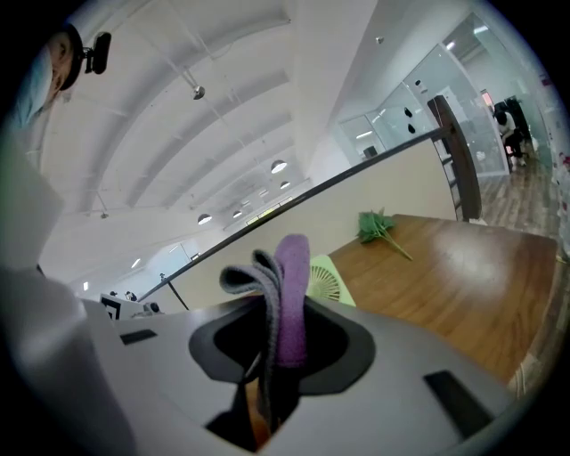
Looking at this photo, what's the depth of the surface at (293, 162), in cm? Approx. 510.3 centimetres
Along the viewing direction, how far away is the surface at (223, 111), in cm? Approx. 223.4 centimetres
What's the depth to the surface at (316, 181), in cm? Approx. 501.4 centimetres
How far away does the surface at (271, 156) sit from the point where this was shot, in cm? Approx. 451.8 centimetres
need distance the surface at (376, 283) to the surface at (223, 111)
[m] Approx. 3.706 metres
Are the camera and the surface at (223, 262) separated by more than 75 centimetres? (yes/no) No
